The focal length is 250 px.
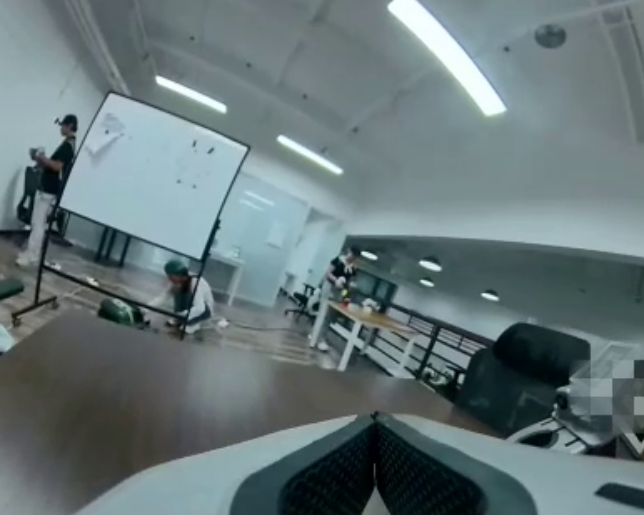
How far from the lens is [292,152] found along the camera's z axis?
16.904 ft

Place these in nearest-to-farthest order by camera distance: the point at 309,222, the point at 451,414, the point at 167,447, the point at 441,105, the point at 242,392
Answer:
the point at 167,447 → the point at 242,392 → the point at 451,414 → the point at 441,105 → the point at 309,222

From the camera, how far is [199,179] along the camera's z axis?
1.727m

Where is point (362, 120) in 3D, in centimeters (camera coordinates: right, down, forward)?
(62.4, -232.4, 402.6)

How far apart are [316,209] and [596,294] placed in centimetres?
564.6

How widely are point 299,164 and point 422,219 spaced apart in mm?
2856

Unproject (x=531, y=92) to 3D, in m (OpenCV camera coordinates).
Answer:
(2.109, -1.867, 1.918)

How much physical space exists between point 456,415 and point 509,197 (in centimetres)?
285.3

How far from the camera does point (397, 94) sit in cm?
311.0

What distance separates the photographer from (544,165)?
7.078 feet

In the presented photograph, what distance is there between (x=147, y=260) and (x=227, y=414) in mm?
4896

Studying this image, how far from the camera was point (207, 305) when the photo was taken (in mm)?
2620

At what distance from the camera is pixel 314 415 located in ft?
1.542

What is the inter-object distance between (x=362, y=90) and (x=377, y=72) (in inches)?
18.99

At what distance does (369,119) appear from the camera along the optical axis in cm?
396.7

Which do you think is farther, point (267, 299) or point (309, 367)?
point (267, 299)

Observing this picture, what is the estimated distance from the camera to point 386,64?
2767mm

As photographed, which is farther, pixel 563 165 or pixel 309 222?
pixel 309 222

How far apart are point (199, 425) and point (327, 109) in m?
4.813

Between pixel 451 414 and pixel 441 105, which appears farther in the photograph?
pixel 441 105

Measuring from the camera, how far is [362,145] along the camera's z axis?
468.2cm

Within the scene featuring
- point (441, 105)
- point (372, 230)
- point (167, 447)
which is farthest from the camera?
point (372, 230)

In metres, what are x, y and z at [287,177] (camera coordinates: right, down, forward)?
(-0.714, -1.638, 5.176)
